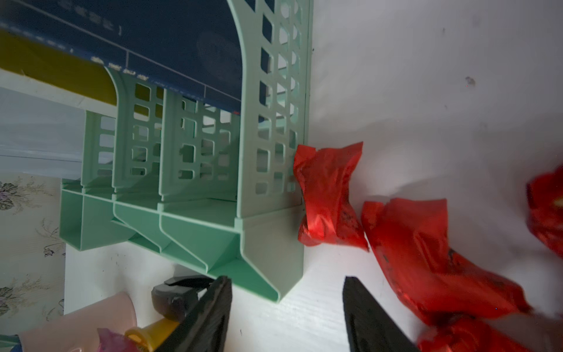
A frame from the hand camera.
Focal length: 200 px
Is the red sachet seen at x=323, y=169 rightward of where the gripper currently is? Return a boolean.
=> true
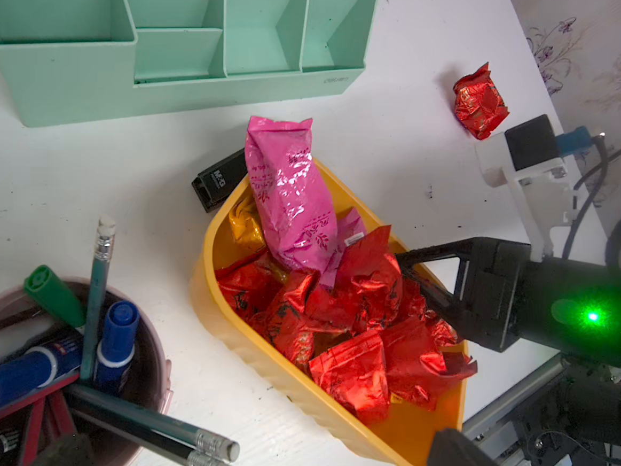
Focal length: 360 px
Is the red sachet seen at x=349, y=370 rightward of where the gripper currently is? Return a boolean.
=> true
